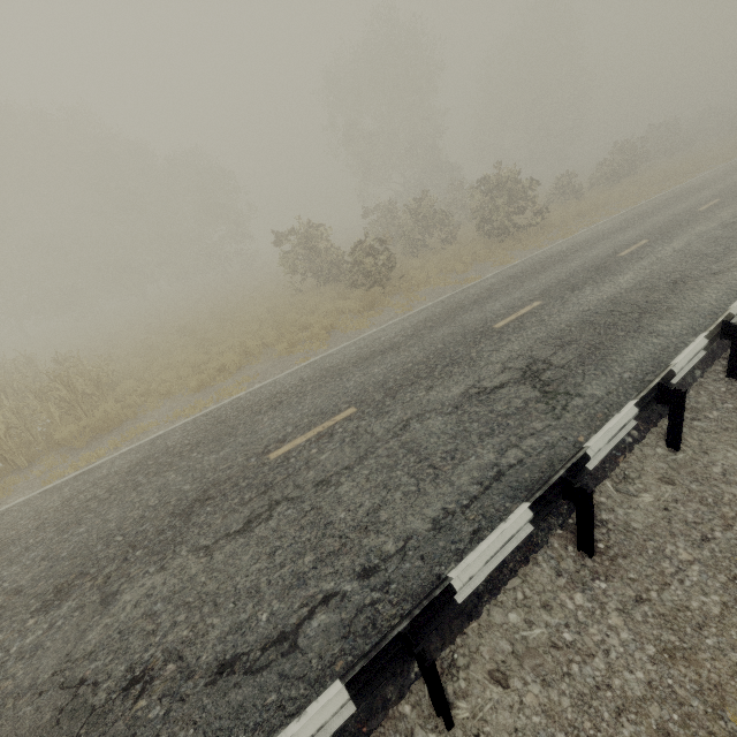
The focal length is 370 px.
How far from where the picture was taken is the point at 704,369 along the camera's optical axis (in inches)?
226

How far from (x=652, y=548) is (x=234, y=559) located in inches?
177

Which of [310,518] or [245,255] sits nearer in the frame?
[310,518]

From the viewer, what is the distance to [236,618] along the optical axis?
3785 mm

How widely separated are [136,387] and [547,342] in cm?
1192

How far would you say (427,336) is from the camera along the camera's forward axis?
9320 mm

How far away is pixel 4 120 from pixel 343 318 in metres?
33.8

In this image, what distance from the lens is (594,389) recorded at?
5746mm

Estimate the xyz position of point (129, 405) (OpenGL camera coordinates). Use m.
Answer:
(-7.12, -1.11, -10.98)

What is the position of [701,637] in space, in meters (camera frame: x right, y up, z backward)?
(2.62, -2.12, -2.90)

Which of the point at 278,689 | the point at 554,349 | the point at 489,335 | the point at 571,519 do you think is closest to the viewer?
the point at 278,689

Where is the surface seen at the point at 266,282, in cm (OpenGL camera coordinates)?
(-729, 614, -2636)

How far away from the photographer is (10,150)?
28422 mm

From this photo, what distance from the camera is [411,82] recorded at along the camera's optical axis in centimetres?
3228

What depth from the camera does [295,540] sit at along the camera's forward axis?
4492 millimetres

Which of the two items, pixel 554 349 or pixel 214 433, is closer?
pixel 554 349

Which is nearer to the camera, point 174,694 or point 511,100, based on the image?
point 174,694

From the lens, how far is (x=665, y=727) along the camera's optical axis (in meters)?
2.52

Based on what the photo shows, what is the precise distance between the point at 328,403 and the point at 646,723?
5.84m

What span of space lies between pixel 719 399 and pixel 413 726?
5603 mm

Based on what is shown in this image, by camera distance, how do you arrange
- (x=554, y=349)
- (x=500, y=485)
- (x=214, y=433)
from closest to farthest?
(x=500, y=485)
(x=554, y=349)
(x=214, y=433)
